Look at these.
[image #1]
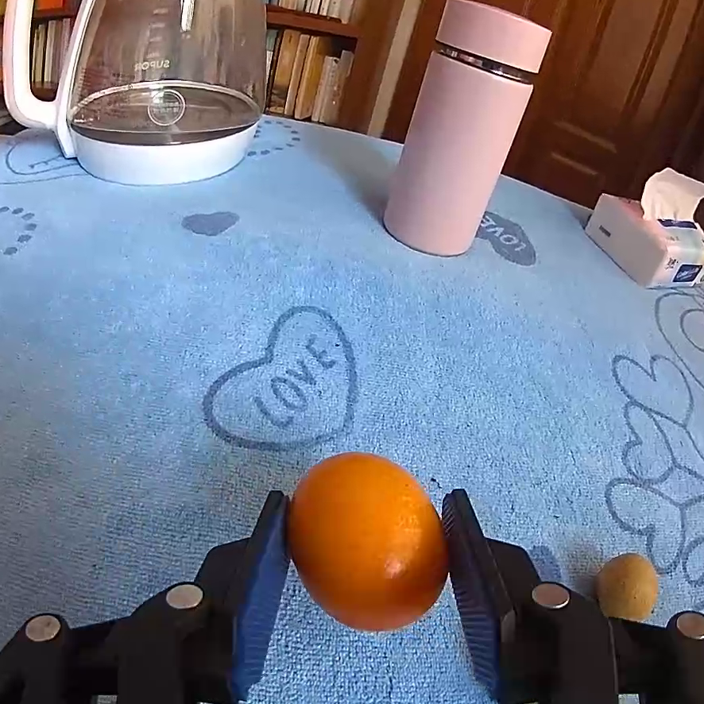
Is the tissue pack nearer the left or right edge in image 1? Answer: Right.
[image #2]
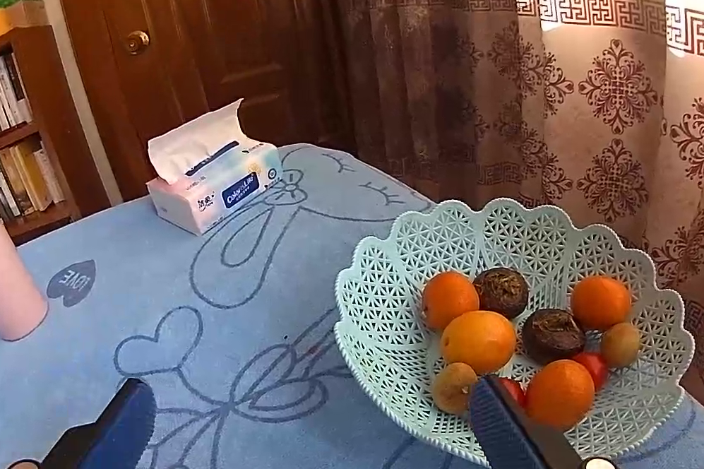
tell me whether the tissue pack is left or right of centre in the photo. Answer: Left.
